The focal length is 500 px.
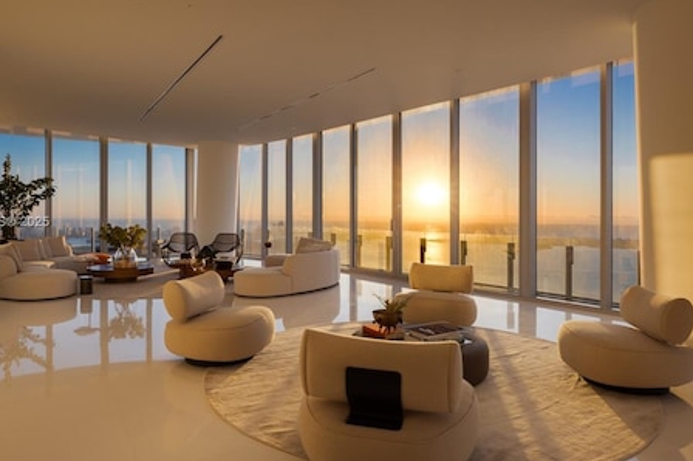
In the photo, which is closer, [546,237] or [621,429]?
[621,429]

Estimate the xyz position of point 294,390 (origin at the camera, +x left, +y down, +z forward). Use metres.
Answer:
(0.41, 1.28, 4.04)

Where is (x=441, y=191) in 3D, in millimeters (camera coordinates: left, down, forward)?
(-1911, -797, 10051)

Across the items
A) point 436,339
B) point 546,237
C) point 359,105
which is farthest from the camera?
point 359,105

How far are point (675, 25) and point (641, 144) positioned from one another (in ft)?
4.01

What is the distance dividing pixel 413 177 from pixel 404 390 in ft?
27.7

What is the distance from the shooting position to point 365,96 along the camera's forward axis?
360 inches

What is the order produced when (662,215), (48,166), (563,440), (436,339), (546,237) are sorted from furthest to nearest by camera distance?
(48,166) > (546,237) > (662,215) > (436,339) > (563,440)

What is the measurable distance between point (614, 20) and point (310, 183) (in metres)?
8.92

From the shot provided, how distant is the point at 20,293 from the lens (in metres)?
7.81

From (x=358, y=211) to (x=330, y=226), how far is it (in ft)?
3.67

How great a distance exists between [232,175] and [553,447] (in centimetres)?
1258

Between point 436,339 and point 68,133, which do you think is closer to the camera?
point 436,339

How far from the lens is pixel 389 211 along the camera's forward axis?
11.3 metres

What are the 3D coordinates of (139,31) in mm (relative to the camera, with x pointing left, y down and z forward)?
(2478, -2389, 5983)

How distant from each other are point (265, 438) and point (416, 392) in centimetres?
121

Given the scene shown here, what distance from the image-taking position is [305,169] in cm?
1366

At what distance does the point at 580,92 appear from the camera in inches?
303

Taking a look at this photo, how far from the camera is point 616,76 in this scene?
7.22 m

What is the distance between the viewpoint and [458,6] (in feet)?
17.3

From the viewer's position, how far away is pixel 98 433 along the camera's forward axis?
3.24 meters

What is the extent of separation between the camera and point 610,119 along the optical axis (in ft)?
23.9
